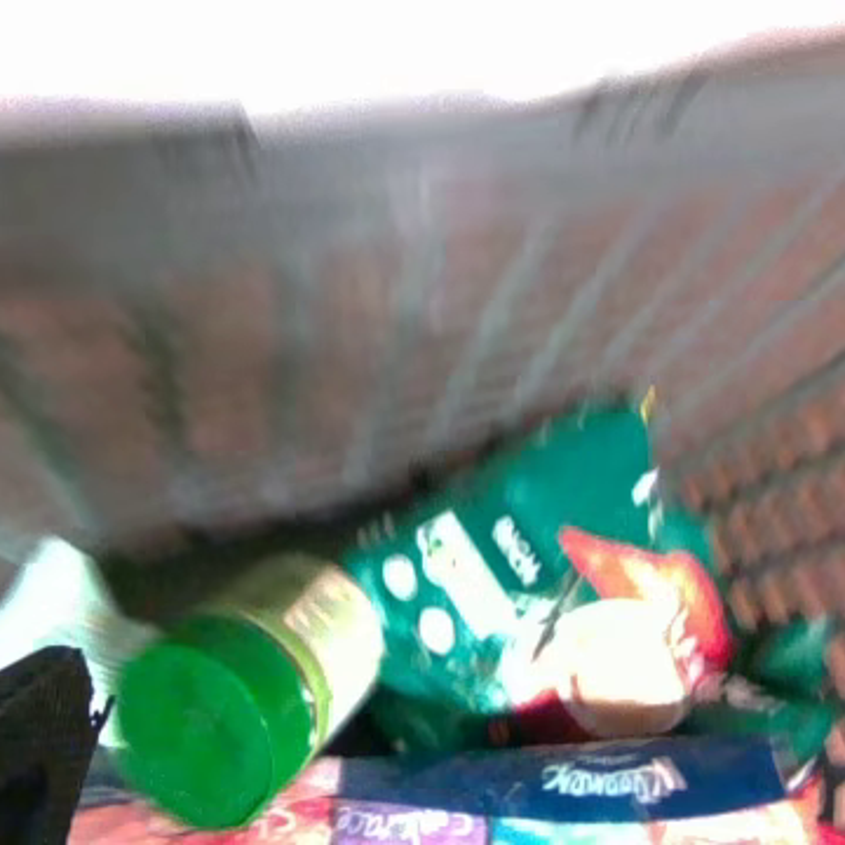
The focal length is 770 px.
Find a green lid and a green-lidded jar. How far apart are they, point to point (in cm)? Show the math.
Green lid: at (214, 717), depth ≈ 24.2 cm
Green-lidded jar: at (249, 681), depth ≈ 24.1 cm
Offset across the image ≈ 1.7 cm
Depth offset = 24.2 - 24.1 = 0.1 cm
Distance = √(offset across the image² + depth offset²) = √(1.7² + 0.1²) = 1.7 cm
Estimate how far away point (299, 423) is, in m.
0.28
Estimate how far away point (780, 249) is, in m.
0.28
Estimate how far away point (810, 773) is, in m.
0.37
